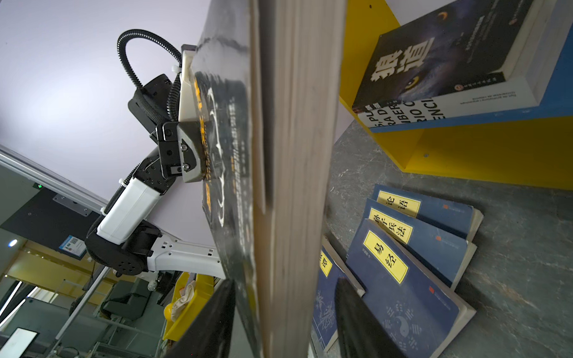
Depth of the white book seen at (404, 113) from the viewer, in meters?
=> 0.324
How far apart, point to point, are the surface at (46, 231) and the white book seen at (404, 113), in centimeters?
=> 108.5
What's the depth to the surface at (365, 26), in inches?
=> 15.0
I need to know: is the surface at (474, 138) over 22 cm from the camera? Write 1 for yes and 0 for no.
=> 1
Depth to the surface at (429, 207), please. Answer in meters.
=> 0.368
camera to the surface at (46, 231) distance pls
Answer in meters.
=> 0.706
